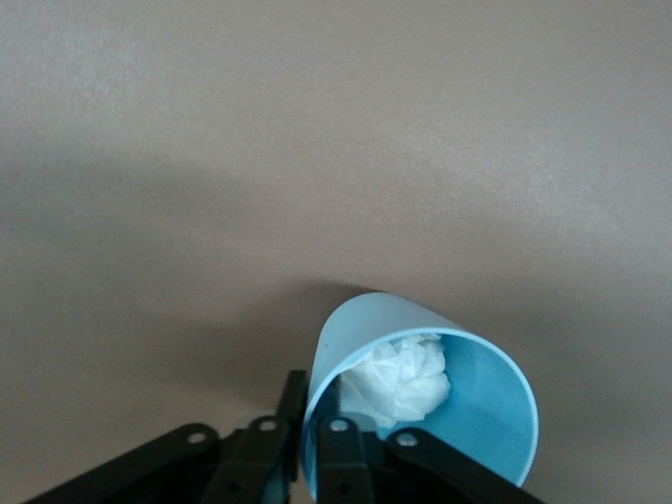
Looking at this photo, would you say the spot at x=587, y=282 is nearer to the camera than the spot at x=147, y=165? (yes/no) no
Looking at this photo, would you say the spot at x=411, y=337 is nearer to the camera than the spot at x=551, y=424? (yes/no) yes
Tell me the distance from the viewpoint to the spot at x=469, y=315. 20.2 cm
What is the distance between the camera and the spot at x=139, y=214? 17.9 cm
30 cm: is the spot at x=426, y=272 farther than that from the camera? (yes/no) no
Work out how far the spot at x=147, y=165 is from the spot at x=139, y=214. 2.2 cm
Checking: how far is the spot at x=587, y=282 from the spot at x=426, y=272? 8.5 cm
